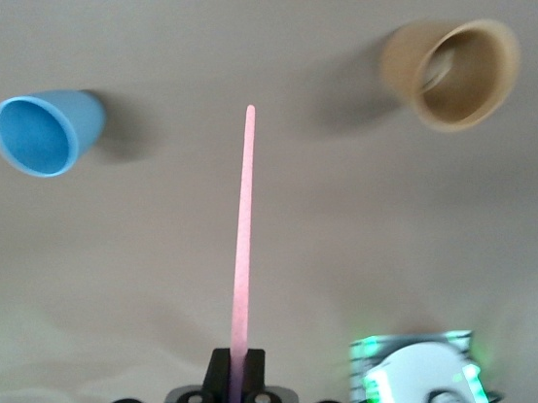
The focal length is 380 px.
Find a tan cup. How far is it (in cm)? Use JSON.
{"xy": [451, 70], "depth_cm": 39.1}
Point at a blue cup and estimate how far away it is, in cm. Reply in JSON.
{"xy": [41, 130], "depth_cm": 41.7}
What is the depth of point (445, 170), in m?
0.475
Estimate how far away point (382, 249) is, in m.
0.540
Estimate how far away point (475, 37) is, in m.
0.318
